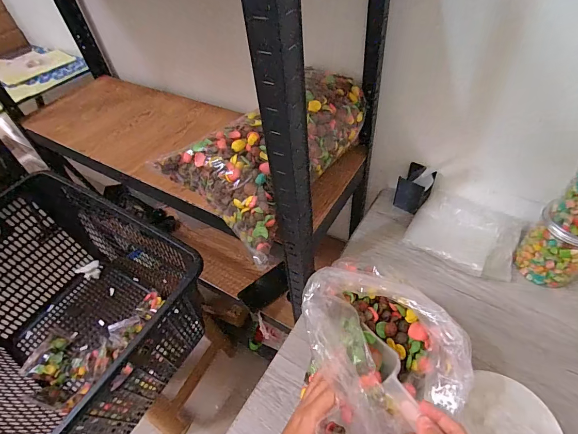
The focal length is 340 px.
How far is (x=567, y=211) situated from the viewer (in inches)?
19.04

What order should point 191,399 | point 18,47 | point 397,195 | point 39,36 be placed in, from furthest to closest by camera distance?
point 18,47, point 39,36, point 191,399, point 397,195

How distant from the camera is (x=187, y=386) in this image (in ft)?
3.69

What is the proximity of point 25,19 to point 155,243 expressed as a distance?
3.291 ft

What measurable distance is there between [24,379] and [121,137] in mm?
618

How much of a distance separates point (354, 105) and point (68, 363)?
0.89m

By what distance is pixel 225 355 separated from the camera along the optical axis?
119.5cm

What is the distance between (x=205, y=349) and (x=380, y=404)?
3.095ft

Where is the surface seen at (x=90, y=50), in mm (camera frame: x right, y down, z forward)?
(-610, -510, 1034)

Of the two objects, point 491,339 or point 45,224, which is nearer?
point 491,339

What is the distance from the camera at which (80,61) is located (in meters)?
1.08

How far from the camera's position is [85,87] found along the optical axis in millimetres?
1045

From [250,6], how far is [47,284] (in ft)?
3.26

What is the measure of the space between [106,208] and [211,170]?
0.68 meters

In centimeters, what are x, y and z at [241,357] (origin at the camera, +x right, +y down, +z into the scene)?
(-17.2, 51.2, 122.5)

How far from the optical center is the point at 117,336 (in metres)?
0.86

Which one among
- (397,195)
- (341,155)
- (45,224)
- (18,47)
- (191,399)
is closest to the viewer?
(341,155)

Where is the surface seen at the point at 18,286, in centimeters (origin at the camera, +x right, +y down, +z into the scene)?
(-71.6, 18.4, 89.1)

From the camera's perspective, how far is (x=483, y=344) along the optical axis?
0.52 m

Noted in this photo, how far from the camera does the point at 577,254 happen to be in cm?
50.6

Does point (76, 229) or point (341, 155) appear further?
point (76, 229)

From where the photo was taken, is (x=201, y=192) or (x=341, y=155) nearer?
(x=201, y=192)

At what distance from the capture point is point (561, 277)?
54.9 centimetres
